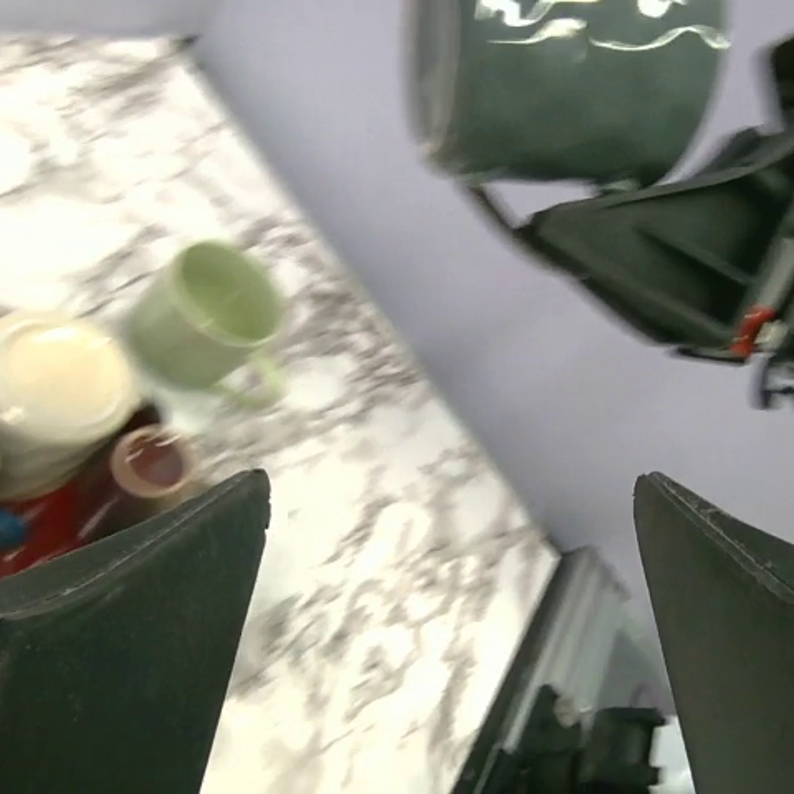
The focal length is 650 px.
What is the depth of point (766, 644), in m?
0.082
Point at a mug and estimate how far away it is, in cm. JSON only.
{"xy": [210, 339], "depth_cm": 44.5}
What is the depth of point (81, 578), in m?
0.086
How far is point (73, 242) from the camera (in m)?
0.488
